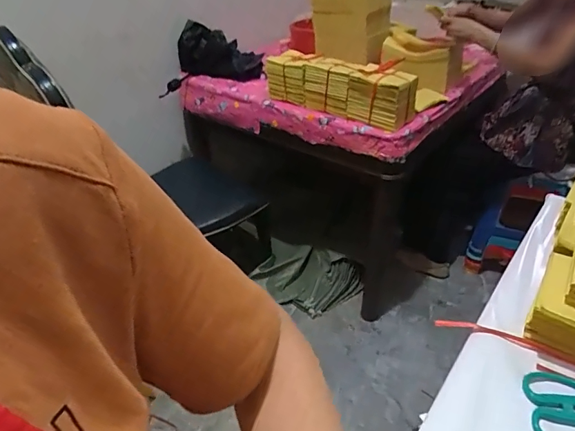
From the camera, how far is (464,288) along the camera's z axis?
187.9 cm

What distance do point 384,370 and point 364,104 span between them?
0.932 metres

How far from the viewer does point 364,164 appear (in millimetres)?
1368

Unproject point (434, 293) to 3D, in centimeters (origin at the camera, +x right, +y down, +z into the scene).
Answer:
(64.8, 34.2, 189.2)

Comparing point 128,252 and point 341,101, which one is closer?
point 128,252

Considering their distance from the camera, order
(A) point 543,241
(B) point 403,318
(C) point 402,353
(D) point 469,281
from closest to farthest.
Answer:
1. (A) point 543,241
2. (C) point 402,353
3. (B) point 403,318
4. (D) point 469,281

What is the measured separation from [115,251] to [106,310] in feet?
0.085

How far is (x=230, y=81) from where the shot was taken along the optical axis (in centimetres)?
175.7

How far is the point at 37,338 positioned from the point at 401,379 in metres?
1.515

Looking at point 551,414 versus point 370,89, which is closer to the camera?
point 551,414

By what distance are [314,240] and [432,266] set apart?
724 mm

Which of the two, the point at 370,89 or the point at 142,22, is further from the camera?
the point at 142,22

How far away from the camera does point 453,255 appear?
217.0cm

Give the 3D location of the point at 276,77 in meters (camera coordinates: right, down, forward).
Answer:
(-0.037, -0.491, 1.541)

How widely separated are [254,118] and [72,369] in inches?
58.56

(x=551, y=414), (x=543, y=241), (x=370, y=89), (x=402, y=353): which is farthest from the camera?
(x=402, y=353)

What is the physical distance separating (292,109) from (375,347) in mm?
931

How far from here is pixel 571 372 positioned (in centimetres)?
50.6

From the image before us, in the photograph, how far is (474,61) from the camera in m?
1.788

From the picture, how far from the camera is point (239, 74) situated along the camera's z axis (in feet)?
5.839

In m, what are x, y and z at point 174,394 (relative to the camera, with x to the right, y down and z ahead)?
(-0.071, 0.113, 0.278)

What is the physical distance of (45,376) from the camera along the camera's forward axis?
16.5cm

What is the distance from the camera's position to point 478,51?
1.701 m
